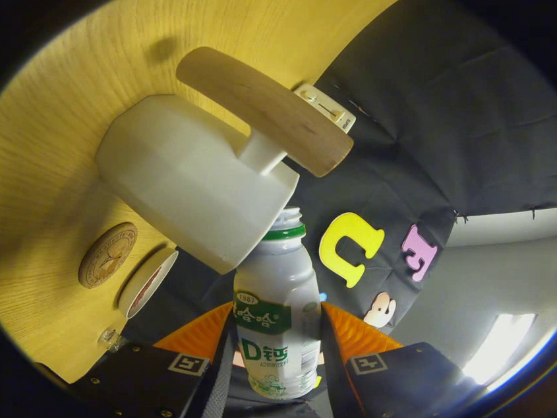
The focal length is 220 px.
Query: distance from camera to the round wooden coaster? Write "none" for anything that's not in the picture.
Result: About 5.3 in
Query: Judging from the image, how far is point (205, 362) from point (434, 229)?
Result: About 52.0 in
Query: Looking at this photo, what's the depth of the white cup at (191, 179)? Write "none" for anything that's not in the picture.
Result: About 3.0 in
